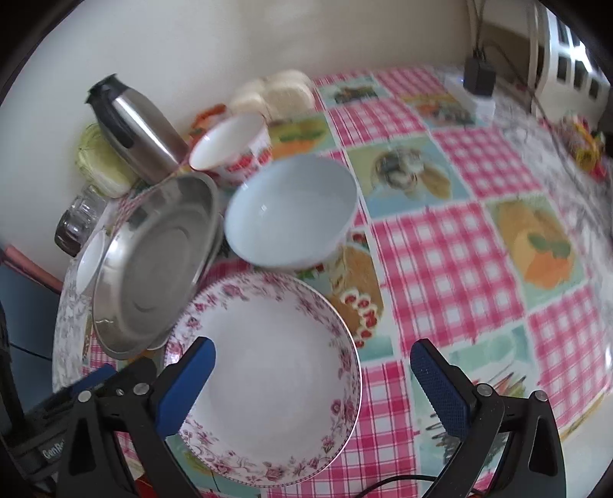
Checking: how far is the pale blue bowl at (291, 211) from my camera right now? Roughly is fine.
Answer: 217 millimetres from the camera.
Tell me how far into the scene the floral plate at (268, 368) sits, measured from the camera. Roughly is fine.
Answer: Somewhere near 181 millimetres.
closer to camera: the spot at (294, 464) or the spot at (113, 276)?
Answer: The spot at (294, 464) is closer to the camera.
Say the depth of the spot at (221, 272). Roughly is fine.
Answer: 240 millimetres, roughly.
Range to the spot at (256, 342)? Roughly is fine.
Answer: 194 millimetres.
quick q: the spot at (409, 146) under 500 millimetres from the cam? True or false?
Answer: true
